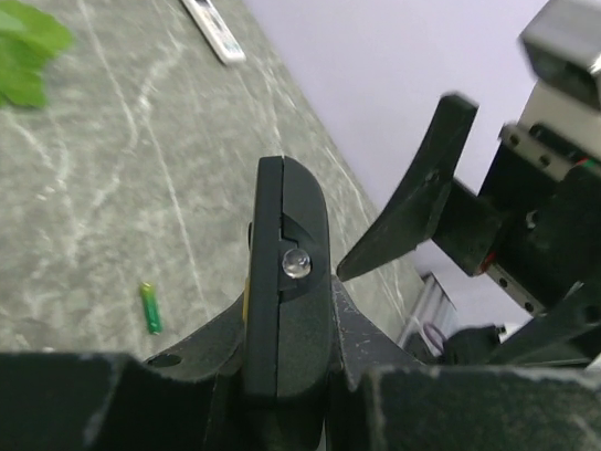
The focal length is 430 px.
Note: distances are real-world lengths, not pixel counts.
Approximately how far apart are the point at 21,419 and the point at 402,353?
6.5cm

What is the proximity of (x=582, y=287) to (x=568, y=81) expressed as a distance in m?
0.088

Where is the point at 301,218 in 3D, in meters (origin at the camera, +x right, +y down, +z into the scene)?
(0.000, -0.001, 0.074)

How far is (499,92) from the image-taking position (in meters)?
0.681

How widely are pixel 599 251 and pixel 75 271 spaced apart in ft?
1.129

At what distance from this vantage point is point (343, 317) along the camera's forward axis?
0.101 meters

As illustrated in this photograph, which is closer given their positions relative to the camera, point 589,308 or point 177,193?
point 589,308

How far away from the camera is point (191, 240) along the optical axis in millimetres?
437

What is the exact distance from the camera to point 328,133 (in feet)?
2.597

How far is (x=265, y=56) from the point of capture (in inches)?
29.37

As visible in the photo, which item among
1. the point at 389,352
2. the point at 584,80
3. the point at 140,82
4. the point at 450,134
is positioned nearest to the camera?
the point at 389,352

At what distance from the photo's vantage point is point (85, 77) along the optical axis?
0.435 meters

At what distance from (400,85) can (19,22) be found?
0.565 m

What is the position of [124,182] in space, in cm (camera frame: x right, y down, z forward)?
(-16.4, -4.0, 41.0)

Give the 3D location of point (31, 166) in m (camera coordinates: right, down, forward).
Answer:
(-0.214, -0.047, 0.352)

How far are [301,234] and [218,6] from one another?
2.415ft

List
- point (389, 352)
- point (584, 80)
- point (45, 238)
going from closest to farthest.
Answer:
point (389, 352) < point (584, 80) < point (45, 238)

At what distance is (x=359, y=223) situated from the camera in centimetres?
71.8

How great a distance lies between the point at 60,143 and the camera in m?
0.380

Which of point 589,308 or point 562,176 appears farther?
point 562,176

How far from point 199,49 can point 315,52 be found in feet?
0.851

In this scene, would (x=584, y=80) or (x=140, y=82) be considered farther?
(x=140, y=82)

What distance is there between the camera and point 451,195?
0.846 ft
